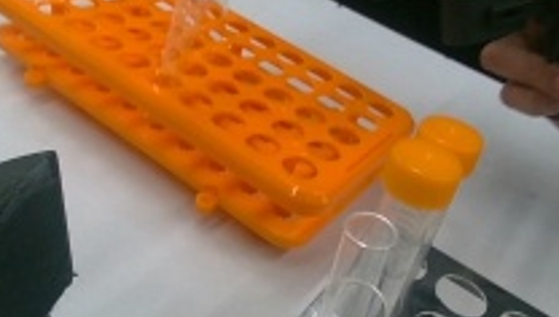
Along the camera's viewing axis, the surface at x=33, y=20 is 333 mm out.
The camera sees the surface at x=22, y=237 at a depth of 75 mm.
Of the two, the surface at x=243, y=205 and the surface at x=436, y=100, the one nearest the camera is the surface at x=243, y=205.
